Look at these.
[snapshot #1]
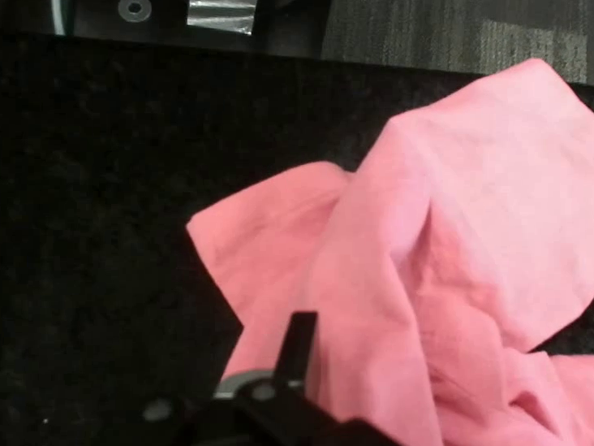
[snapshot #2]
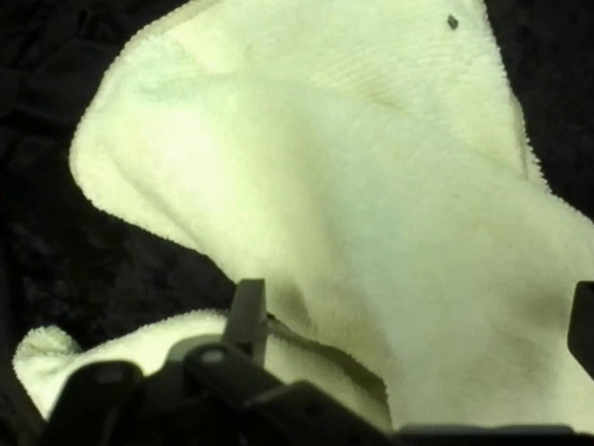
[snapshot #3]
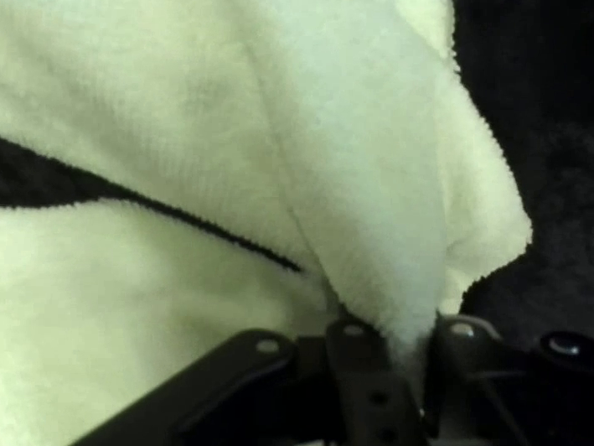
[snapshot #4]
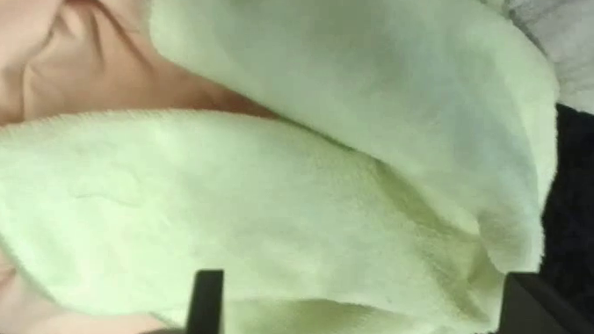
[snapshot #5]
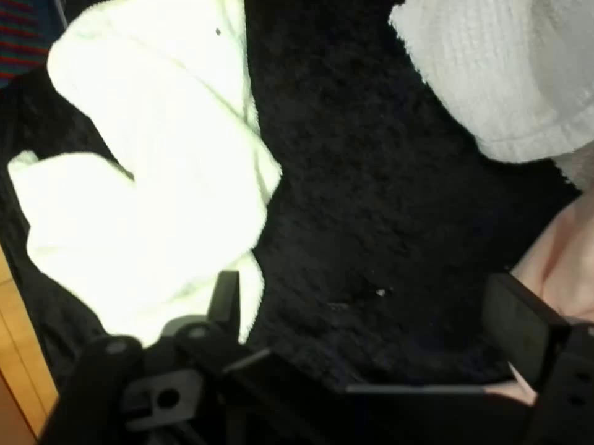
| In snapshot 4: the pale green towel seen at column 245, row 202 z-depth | 263 mm |
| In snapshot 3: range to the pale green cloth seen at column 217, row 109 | 143 mm |
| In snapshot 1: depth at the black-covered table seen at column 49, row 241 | 252 mm |
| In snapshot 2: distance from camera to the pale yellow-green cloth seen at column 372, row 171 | 161 mm |
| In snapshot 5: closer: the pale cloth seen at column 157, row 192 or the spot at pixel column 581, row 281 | The spot at pixel column 581, row 281 |
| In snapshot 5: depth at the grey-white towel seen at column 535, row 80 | 198 mm |
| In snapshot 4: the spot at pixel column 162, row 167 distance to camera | 257 mm |
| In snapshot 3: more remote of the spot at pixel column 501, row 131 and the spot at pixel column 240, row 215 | The spot at pixel column 501, row 131 |
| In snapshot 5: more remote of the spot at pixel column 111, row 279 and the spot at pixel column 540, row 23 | The spot at pixel column 111, row 279 |
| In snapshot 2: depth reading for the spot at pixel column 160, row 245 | 221 mm |
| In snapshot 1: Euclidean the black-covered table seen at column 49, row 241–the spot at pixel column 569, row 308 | 213 mm |
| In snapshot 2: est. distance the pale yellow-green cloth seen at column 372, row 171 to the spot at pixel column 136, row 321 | 123 mm |
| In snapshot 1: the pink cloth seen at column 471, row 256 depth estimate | 224 mm |
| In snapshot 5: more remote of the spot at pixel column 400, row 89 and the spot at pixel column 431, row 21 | The spot at pixel column 400, row 89 |
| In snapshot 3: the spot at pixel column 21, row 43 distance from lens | 139 mm |
